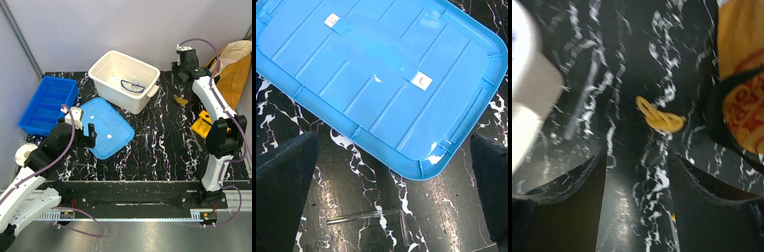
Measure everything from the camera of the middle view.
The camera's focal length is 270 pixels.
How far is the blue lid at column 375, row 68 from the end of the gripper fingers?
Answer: 0.227 m
